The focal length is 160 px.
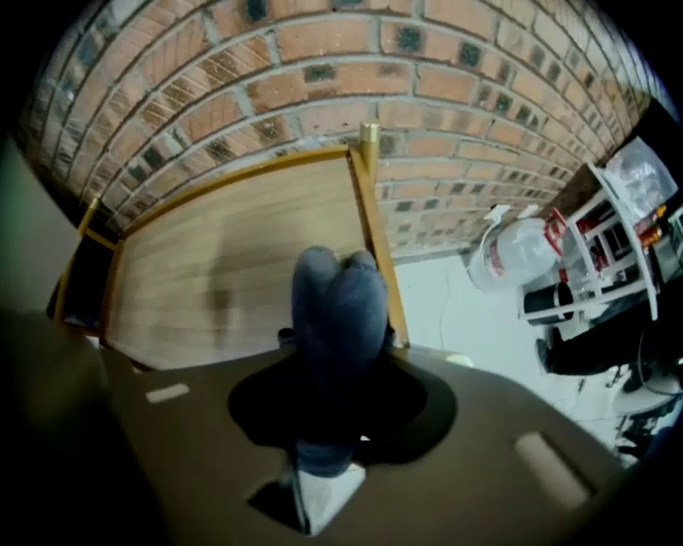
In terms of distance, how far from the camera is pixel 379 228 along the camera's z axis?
0.437 ft

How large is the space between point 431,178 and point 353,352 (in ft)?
1.378

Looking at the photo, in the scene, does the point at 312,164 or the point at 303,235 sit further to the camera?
the point at 312,164

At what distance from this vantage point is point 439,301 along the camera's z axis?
81.1cm

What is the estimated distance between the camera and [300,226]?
15.7 centimetres

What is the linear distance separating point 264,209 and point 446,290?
3.115ft

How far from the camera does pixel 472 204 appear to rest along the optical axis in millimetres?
415

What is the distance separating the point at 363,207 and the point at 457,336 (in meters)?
0.967

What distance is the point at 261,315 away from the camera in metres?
0.128

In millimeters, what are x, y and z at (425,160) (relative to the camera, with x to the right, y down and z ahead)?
(175, -234, 283)

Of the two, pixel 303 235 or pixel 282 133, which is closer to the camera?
pixel 303 235

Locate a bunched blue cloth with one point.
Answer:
[339, 298]

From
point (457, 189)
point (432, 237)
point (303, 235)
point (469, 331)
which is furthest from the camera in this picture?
point (469, 331)

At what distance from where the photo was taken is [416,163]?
0.954ft

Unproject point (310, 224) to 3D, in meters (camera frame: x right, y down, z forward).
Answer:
(-0.033, -0.046, 0.157)

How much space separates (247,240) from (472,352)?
112.9 centimetres

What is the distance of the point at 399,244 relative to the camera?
0.642 m

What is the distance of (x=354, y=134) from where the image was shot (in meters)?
0.229
